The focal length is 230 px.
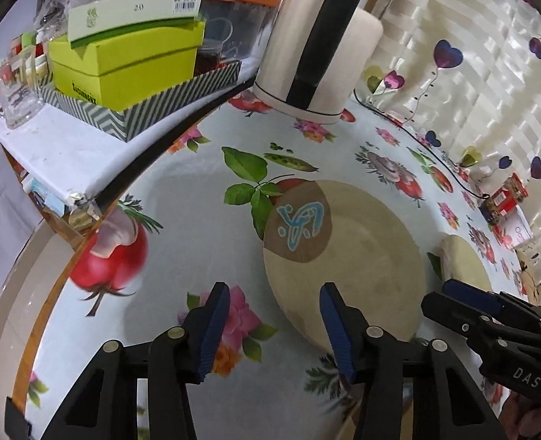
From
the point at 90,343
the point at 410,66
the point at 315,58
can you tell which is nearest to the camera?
the point at 90,343

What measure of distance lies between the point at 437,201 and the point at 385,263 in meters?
0.211

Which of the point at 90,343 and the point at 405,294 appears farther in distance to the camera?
the point at 405,294

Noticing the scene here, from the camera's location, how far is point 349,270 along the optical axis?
16.4 centimetres

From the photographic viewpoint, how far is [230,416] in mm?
94

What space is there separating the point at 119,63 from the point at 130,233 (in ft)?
0.572

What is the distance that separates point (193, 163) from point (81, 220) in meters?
0.112

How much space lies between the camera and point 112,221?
0.137m

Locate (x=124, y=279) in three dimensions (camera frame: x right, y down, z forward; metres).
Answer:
(-0.093, 0.037, 0.122)

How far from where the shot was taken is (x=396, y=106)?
0.413 m

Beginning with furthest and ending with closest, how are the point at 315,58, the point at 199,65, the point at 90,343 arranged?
the point at 199,65 > the point at 315,58 > the point at 90,343

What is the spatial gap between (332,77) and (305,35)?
66 mm

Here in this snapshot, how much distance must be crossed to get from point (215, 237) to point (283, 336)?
0.081 metres

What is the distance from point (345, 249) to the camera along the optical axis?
173mm

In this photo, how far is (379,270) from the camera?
0.171 metres

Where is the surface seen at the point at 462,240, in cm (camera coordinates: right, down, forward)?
(25.5, 2.4, 22.4)

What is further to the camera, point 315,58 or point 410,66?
point 410,66

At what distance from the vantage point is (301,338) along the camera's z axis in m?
0.132

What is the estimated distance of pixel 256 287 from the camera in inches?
5.70

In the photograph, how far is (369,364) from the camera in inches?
2.39

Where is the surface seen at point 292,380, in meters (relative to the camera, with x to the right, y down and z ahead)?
(0.013, 0.098, 0.115)

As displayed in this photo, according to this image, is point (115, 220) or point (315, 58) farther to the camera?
point (315, 58)

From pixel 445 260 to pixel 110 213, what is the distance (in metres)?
0.312
